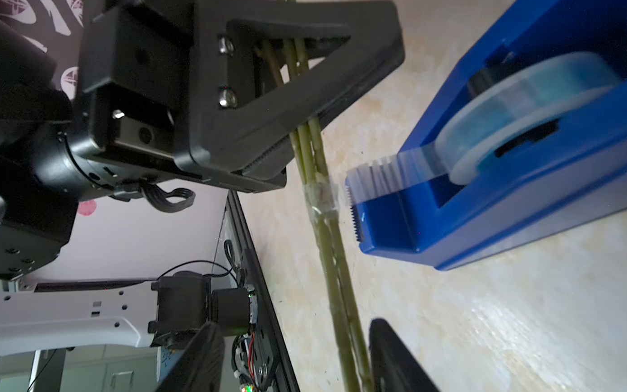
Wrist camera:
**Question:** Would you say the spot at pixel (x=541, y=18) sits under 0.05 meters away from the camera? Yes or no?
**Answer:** no

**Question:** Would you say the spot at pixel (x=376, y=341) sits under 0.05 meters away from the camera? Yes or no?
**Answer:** no

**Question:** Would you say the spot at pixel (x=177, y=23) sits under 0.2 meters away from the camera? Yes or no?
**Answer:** yes

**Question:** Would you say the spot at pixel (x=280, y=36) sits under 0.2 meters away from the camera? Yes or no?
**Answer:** yes

